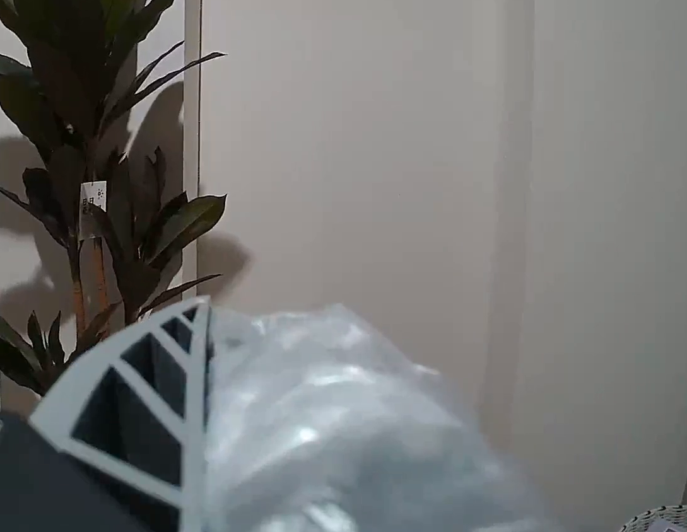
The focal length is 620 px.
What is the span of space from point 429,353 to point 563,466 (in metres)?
0.423

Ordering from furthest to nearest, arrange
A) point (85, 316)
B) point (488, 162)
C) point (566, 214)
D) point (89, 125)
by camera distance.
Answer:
point (488, 162) > point (566, 214) > point (85, 316) > point (89, 125)

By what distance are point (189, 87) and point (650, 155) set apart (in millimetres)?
1088

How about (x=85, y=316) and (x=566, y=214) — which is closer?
(x=85, y=316)

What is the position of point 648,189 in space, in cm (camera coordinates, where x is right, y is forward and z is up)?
(71.1, 147.7, 16.3)

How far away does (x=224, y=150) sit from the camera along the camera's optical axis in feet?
5.218

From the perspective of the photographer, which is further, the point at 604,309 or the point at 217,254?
the point at 217,254

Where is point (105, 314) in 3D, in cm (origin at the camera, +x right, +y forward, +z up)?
(-47.5, 122.5, -11.4)

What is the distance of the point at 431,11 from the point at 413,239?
591mm

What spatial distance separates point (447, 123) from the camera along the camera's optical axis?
5.221 feet

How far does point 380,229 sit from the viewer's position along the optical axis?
1656mm

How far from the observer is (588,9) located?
1365 mm

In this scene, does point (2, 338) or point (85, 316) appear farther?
point (85, 316)

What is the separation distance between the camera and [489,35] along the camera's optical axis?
153.9 cm

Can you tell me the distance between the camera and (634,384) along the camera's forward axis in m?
1.600

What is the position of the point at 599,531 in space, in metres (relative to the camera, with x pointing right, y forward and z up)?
(0.671, 1.708, -0.695)

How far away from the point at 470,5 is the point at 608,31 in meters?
0.334

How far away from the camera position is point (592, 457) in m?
1.648

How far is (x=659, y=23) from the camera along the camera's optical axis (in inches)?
54.30

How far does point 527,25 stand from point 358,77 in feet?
1.381

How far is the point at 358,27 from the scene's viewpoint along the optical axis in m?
1.521

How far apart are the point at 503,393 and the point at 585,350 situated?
0.736 feet

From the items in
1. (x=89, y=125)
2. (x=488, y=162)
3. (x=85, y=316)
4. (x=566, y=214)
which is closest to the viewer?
(x=89, y=125)
